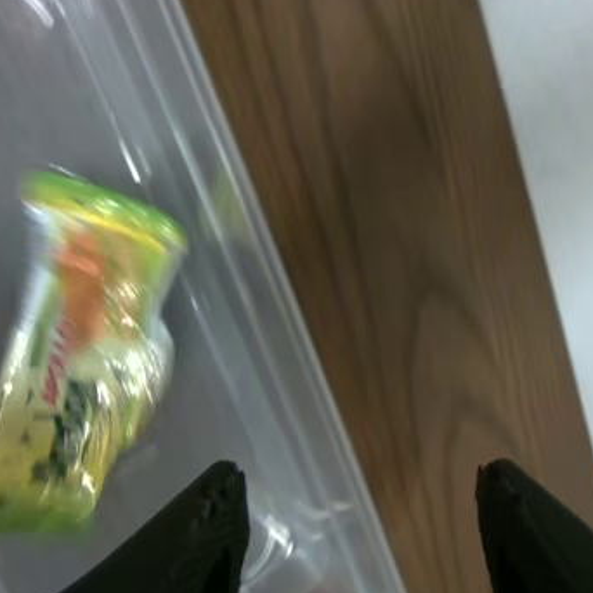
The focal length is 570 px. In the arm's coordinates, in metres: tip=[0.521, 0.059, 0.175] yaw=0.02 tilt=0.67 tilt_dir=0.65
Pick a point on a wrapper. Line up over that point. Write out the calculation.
Wrapper: at (89, 351)
Where the gripper would land: (147, 348)
Offset right in the picture ≈ -0.021 m
Offset up in the picture ≈ 0.000 m
Picture right, in the arm's axes = (cos(yaw), sin(yaw)) = (cos(0.02), sin(0.02)) = (1.000, 0.020)
Picture up, in the arm's axes = (-sin(yaw), cos(yaw)) = (-0.020, 1.000)
Move = offset right × picture right + offset up × picture up = -0.021 × (1.000, 0.020) + 0.000 × (-0.020, 1.000) = (-0.021, 0.000) m
Goal = tip + move = (0.521, 0.059) + (-0.021, 0.000) = (0.500, 0.059) m
Distance to move = √((-0.021)² + 0.000²) = 0.021 m
Lined up already (within 0.02 m)? 0.021 ≥ 0.02, so no
